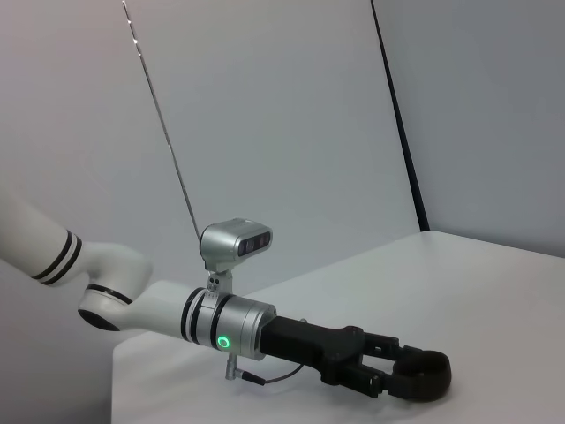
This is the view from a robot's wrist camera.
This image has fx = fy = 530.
Measure the straight-line distance from the point at pixel (426, 376) to the spot at (410, 100). Report lengths in inches.
The real-world distance between the point at pixel (426, 376) and the spot at (410, 100) is approximately 22.4 inches.

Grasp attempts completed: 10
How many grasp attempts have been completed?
10 grasp attempts have been completed.

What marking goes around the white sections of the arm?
Black bands

60 inches: is the spot at (383, 141) farther than that from the camera?
no

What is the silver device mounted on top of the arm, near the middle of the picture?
A camera or sensor

Say whether the spot at (344, 140) is located less than 18 inches from the camera that shot this.
no

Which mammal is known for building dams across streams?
The beaver

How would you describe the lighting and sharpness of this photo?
The lighting is soft and rather dim, and the picture is slightly soft and grainy.

What is the distance between the camera and the point at pixel (426, 376) in inches?
The point at pixel (426, 376) lies at roughly 18.4 inches from the camera.

